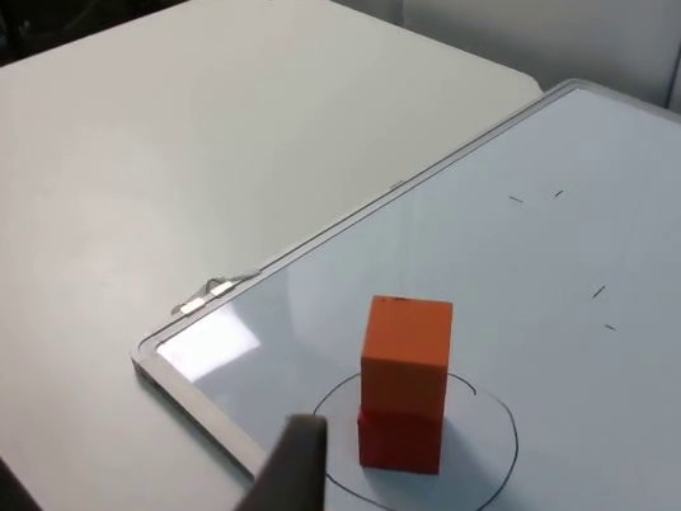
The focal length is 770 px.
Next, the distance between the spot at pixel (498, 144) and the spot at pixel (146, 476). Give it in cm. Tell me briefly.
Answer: Roughly 47.8 centimetres in a straight line.
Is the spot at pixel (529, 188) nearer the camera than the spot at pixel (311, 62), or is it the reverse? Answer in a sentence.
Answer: That would be the spot at pixel (529, 188).
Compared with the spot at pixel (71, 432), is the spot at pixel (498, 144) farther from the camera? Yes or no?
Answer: Yes.
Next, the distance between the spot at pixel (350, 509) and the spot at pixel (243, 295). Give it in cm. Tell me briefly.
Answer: Close to 20.9 centimetres.
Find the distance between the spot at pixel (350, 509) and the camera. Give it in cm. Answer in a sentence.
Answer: The depth is 46.7 centimetres.
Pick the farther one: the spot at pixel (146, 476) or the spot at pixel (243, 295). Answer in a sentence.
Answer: The spot at pixel (243, 295) is further away.
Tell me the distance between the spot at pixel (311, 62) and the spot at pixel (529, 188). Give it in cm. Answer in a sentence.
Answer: That's roughly 35.9 centimetres.
